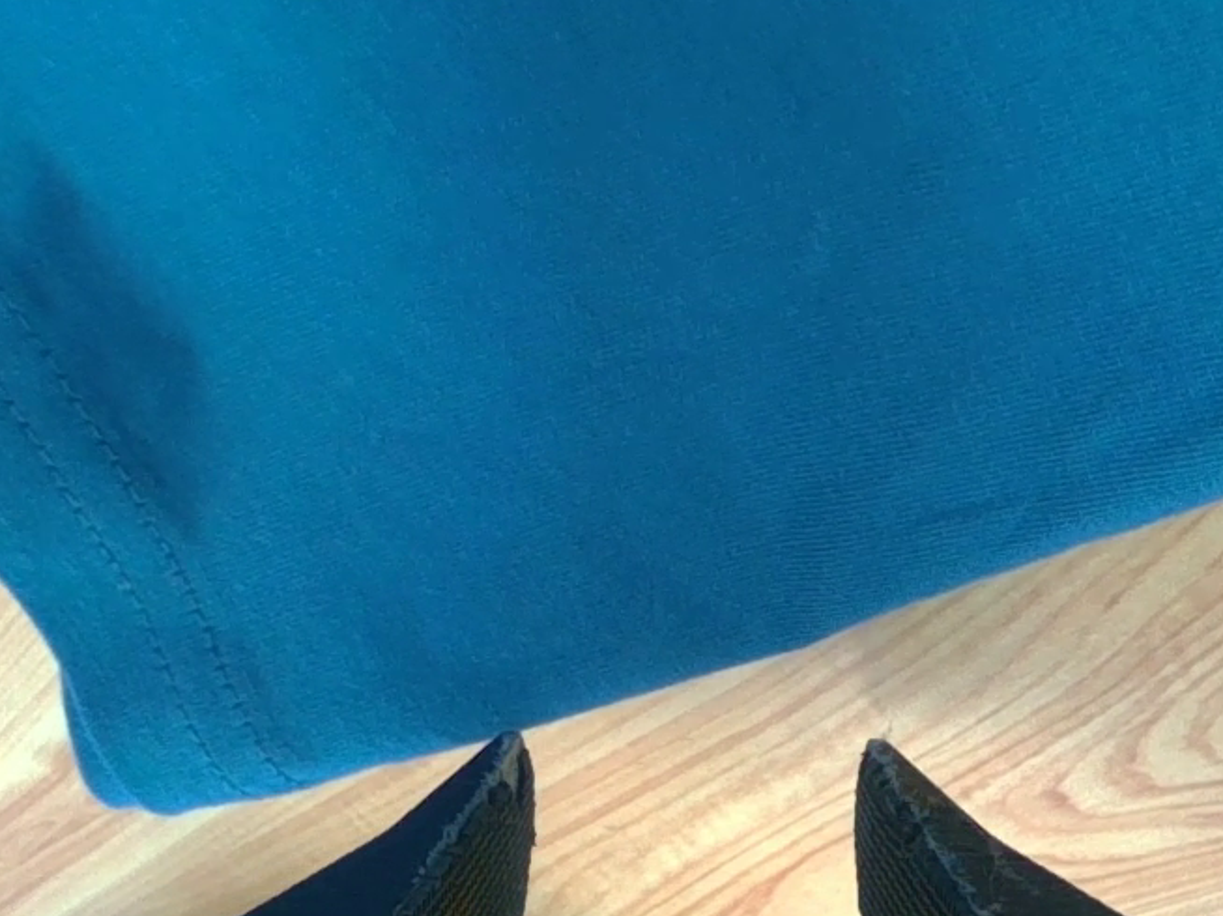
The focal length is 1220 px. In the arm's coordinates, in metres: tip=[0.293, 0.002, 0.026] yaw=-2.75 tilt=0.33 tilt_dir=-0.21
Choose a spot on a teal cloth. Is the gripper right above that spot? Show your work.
Teal cloth: pixel (485, 313)
Where the gripper would land: (731, 669)
Gap right in the picture ≈ -0.027 m
Gap up in the picture ≈ 0.051 m
Picture right, in the arm's axes = (cos(yaw), sin(yaw)) = (cos(-2.75), sin(-2.75)) = (-0.924, -0.382)
Picture up, in the arm's axes = (-sin(yaw), cos(yaw)) = (0.382, -0.924)
Move = gap right · picture right + gap up · picture up = -0.027 · (-0.924, -0.382) + 0.051 · (0.382, -0.924) = (0.044, -0.037) m
Goal = tip + move = (0.293, 0.002) + (0.044, -0.037) = (0.337, -0.035) m
Distance to move = √(0.044² + (-0.037)²) = 0.057 m
Lined up (within 0.02 m)? 0.057 ≥ 0.02, so no
